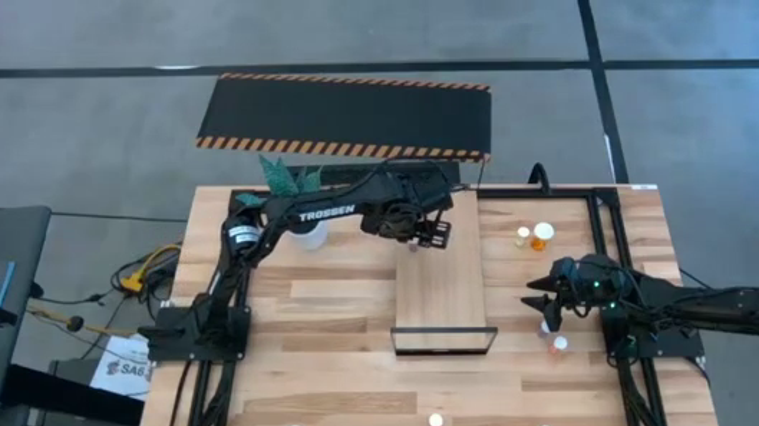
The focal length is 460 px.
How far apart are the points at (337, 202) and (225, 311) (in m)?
0.352
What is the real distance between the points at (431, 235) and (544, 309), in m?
0.272
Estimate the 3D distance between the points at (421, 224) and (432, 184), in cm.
14.4
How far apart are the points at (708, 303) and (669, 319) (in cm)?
9.5
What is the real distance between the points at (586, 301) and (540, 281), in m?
0.126
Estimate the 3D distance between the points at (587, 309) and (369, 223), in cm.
48.6
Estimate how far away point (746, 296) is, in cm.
76.4
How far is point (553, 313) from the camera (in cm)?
90.9
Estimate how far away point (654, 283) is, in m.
0.858
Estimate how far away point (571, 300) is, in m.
0.945
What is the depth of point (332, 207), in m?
0.737
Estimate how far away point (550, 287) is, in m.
1.030
